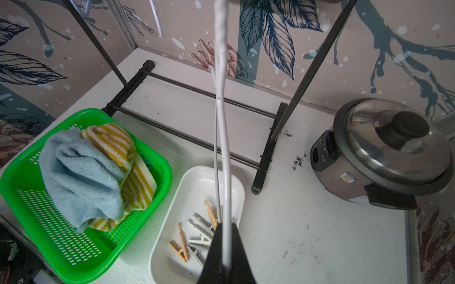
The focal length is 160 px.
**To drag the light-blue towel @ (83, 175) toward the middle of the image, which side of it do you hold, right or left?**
Right.

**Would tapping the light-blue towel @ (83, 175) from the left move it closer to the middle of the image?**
Yes.

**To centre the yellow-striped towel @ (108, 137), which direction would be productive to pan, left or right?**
Left.

